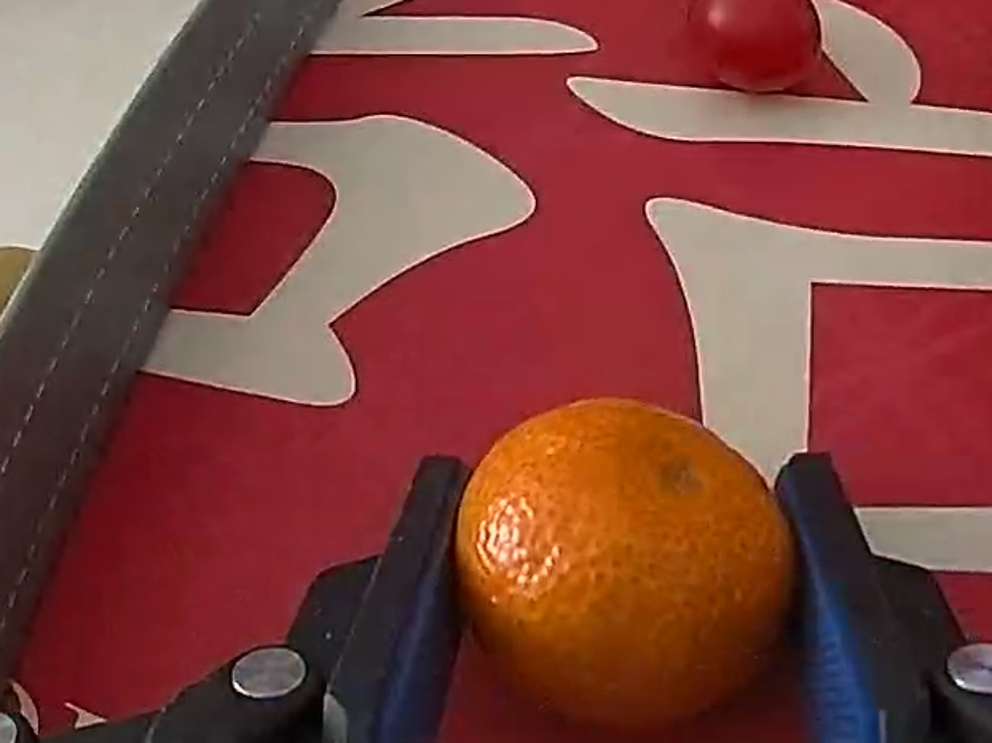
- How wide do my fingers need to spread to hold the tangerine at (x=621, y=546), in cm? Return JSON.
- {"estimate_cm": 3.7}
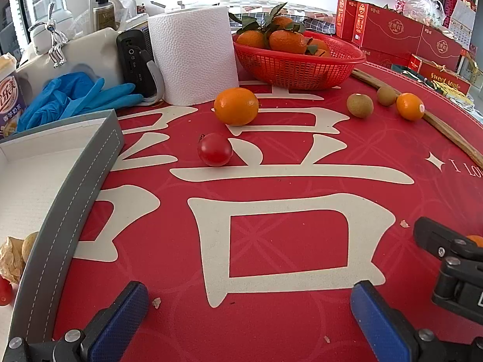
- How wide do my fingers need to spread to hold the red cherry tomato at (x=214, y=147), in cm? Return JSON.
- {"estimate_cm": 2.4}
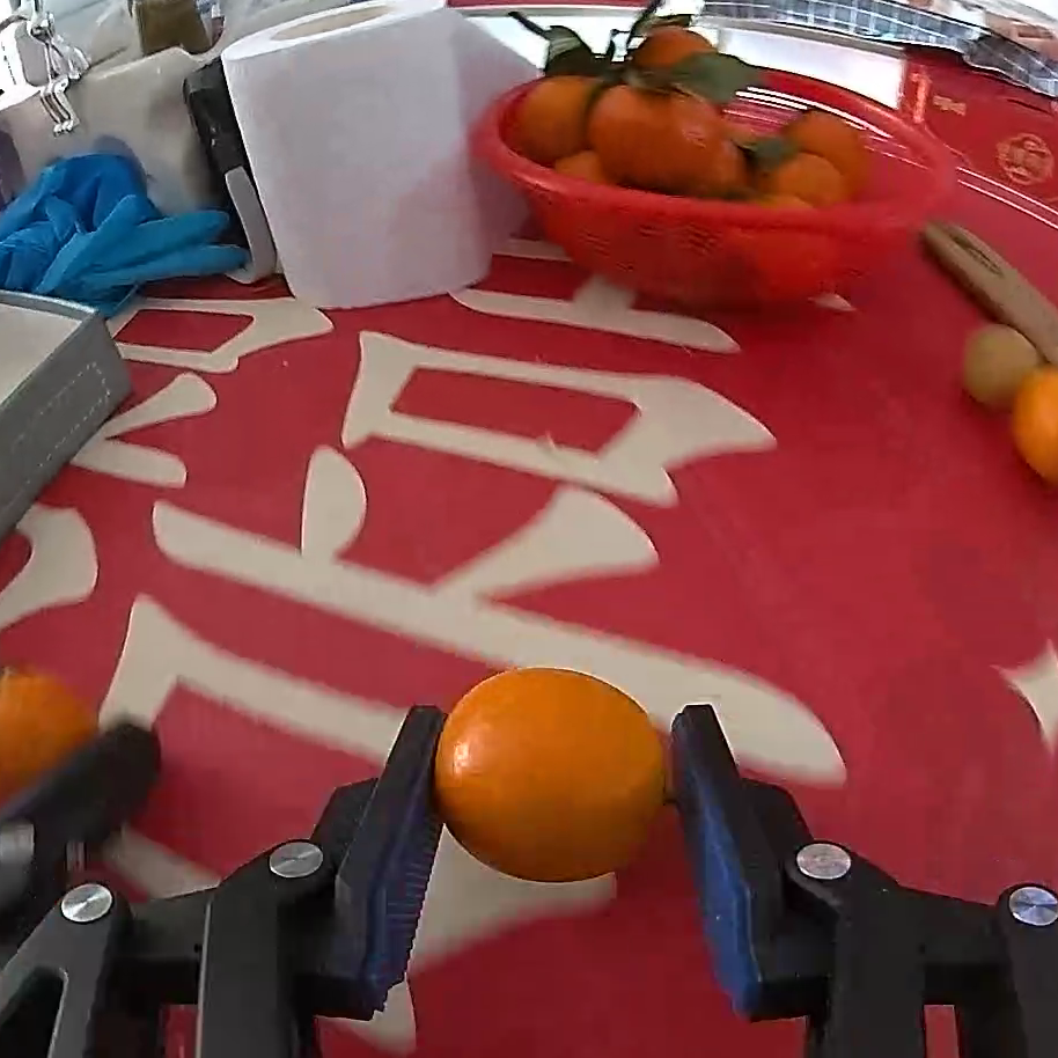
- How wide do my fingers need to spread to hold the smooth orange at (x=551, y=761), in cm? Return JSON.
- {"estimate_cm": 3.3}
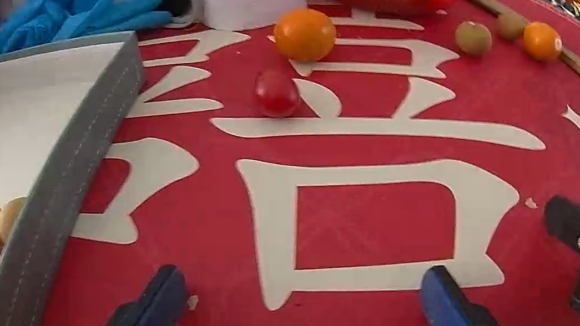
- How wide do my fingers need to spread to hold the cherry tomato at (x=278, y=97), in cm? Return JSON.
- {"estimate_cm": 2.1}
